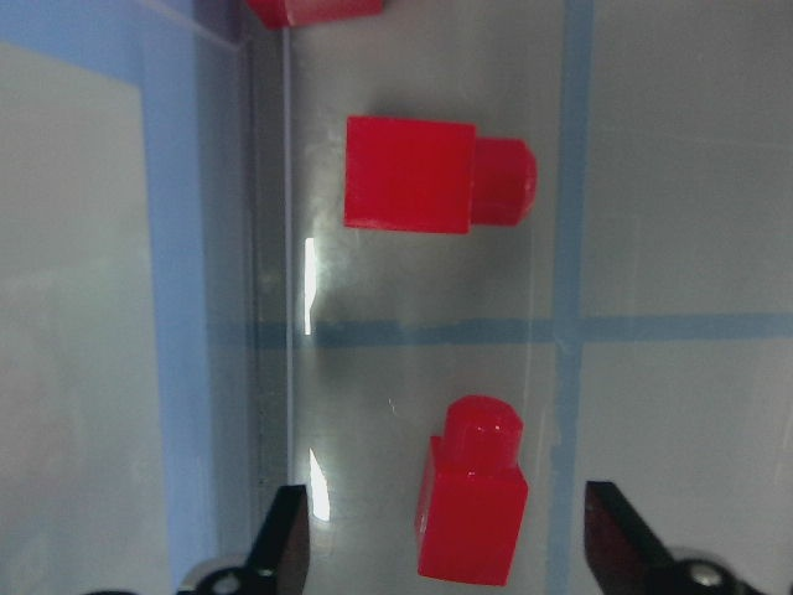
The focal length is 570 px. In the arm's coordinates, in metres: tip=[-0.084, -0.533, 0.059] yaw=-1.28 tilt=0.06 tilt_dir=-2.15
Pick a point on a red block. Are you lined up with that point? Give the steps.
Red block: at (471, 508)
Spot straight below the gripper: (426, 421)
Offset right in the image ~ 0.012 m
Offset up in the image ~ -0.019 m
Image right, in the arm's axes = (cos(yaw), sin(yaw)) = (cos(-1.28), sin(-1.28)) = (0.287, -0.958)
Image up, in the arm's axes = (-sin(yaw), cos(yaw)) = (0.958, 0.287)
Move = offset right * image right + offset up * image up = 0.012 * (0.287, -0.958) + (-0.019) * (0.958, 0.287) = (-0.015, -0.017) m
Goal = tip + move = (-0.084, -0.533) + (-0.015, -0.017) = (-0.099, -0.550) m
Length of the move = sqrt((-0.015)**2 + (-0.017)**2) = 0.023 m
Lined up (within 0.02 m)? 0.023 >= 0.02, so no
